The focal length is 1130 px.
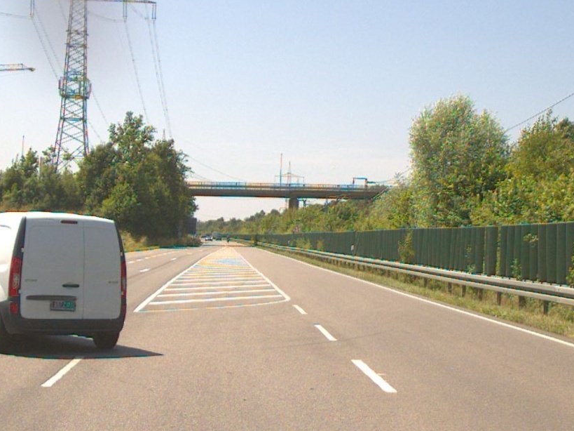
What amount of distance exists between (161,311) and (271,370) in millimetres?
10510

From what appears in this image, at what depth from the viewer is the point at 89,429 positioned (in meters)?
9.05

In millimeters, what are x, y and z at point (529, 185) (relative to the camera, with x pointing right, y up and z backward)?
(7981, 928, -37368)

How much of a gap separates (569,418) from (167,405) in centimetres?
362

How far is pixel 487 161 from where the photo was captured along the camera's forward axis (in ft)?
152

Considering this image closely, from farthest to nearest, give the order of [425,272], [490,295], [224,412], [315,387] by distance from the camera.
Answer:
[425,272] → [490,295] → [315,387] → [224,412]

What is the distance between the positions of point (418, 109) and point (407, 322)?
28.2 metres

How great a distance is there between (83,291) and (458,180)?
108 ft

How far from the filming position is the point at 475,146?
47334mm

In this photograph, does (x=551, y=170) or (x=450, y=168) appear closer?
(x=551, y=170)

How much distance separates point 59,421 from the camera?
30.6 ft

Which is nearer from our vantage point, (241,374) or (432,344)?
(241,374)

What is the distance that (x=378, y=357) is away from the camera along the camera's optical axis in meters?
14.7

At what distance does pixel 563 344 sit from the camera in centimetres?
1741

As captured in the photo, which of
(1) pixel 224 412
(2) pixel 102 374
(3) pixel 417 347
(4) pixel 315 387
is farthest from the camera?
(3) pixel 417 347

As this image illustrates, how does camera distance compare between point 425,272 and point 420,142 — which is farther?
point 420,142

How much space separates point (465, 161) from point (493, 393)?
3528 centimetres

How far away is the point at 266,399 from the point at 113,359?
3.93m

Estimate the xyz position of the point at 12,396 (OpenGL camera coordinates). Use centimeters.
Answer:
(-259, -163, -1062)

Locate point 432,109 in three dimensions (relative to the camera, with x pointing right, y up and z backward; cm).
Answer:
(637, 440, -4945)

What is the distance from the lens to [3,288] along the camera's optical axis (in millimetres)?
14460

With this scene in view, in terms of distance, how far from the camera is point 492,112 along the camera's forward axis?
163ft

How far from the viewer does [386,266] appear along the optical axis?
146ft
